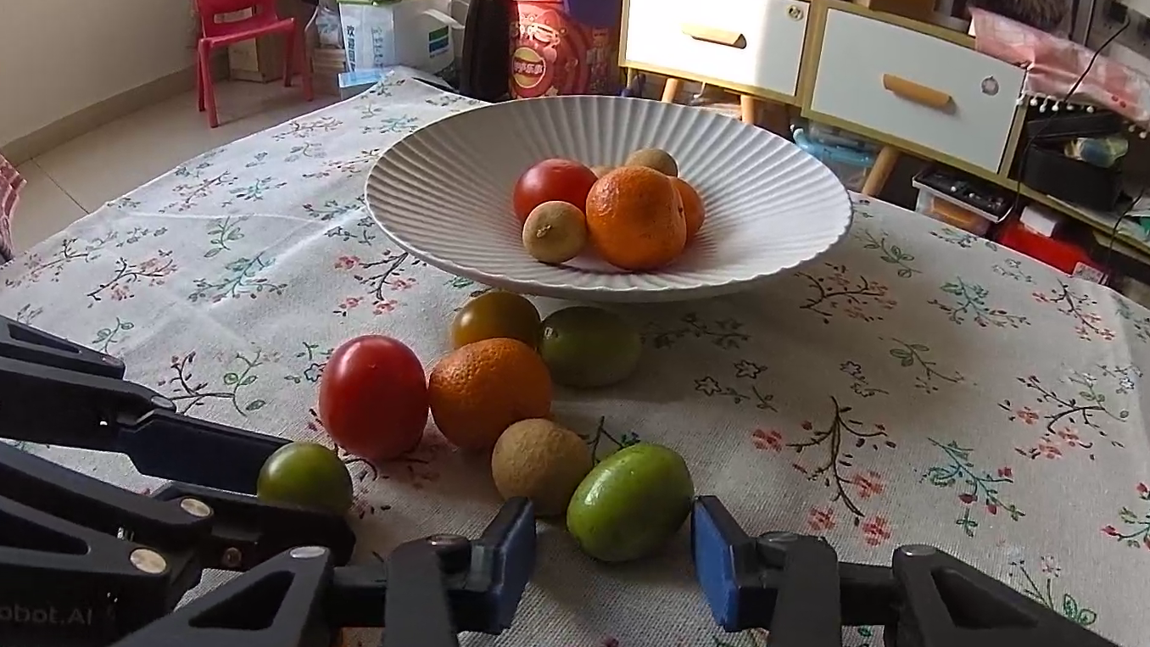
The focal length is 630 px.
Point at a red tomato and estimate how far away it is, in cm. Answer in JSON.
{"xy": [373, 383], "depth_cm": 16.6}
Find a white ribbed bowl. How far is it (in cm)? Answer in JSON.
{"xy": [439, 192], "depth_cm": 27.0}
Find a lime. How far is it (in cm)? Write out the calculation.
Position in the image: (633, 502)
Endpoints: (584, 551), (679, 456)
Span in the image = √((679 - 584)² + (551 - 456)²) = 134 px
Actual span ≈ 3.4 cm
Distance = focal length × actual span / span in the image = 630 × 3.4 / 134 = 16.0 cm
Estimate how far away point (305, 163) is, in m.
0.362
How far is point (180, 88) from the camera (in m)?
1.799
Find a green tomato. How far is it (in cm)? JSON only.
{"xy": [308, 476], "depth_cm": 14.8}
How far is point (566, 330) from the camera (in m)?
0.206
